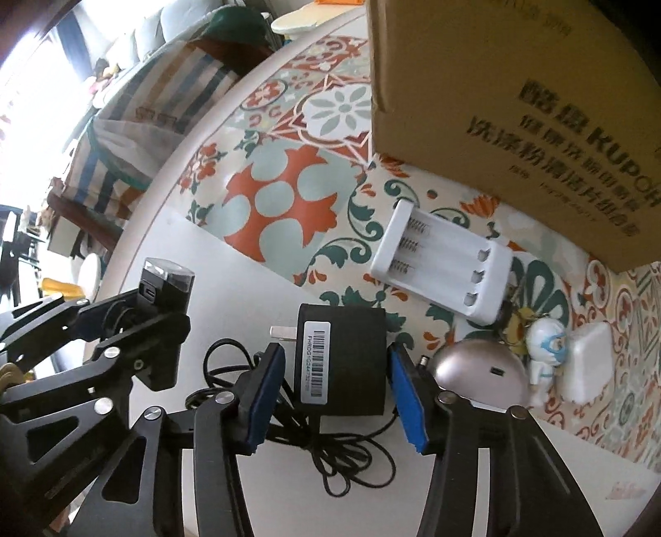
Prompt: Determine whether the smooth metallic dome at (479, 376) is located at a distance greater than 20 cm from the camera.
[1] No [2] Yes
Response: 1

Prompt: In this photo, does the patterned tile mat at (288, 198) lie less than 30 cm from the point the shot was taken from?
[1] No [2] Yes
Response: 2

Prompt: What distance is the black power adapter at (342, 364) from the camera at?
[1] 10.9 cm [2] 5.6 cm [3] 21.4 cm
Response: 1

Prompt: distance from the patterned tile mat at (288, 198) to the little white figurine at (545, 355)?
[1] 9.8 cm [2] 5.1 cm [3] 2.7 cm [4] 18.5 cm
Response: 4

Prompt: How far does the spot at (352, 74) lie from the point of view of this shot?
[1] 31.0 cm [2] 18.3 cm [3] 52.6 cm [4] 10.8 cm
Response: 2

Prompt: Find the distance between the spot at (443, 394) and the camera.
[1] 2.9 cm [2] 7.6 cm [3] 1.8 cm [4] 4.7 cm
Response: 2

